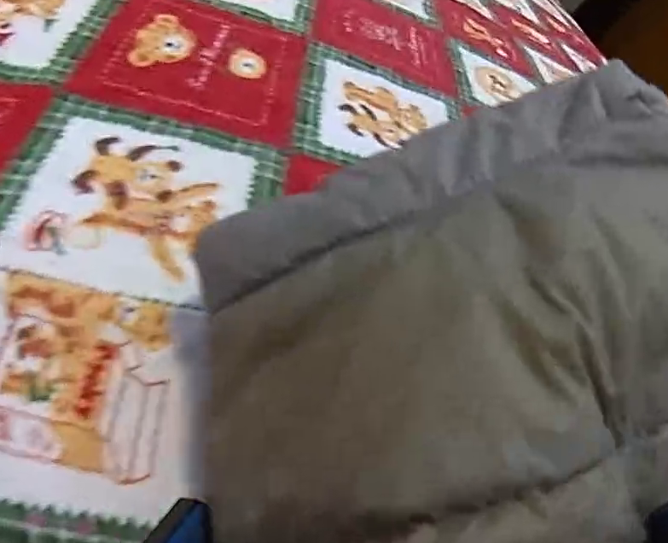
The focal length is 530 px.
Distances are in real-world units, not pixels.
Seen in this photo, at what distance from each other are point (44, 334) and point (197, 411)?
0.04 meters

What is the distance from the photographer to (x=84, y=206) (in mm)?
133

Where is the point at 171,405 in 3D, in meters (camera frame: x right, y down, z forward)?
(-0.038, 0.029, 0.112)

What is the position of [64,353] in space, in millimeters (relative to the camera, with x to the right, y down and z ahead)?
(-62, 16, 108)

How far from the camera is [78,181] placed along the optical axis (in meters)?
0.14

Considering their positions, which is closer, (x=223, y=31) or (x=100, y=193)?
(x=100, y=193)

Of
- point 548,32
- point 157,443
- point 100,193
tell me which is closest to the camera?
point 157,443

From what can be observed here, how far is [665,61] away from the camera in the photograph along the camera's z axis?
1.99 m

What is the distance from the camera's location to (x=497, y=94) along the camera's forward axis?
1.101 ft

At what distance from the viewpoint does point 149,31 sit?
19.8 cm

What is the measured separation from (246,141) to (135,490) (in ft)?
0.40

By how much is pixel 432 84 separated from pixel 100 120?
201mm

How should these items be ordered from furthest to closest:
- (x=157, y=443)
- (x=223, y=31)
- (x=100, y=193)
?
(x=223, y=31)
(x=100, y=193)
(x=157, y=443)

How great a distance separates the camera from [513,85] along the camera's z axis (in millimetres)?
363

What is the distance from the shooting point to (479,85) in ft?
1.08

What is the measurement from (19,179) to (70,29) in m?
0.09

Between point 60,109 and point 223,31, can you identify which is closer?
point 60,109

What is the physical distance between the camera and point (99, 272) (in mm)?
124

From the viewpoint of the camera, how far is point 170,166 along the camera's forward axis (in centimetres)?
15.7

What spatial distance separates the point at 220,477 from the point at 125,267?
0.06 m

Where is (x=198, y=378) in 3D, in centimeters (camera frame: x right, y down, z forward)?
(-3.3, 2.4, 12.0)

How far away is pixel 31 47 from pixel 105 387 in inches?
5.50

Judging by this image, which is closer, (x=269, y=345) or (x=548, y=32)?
(x=269, y=345)
